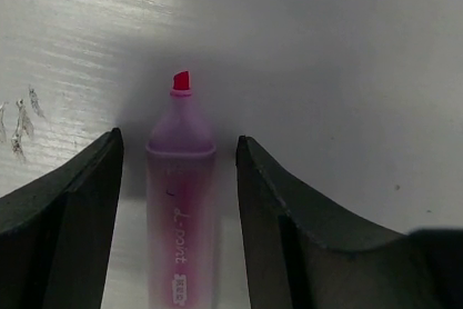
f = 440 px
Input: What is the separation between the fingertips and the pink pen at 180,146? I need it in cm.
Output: 0.7 cm
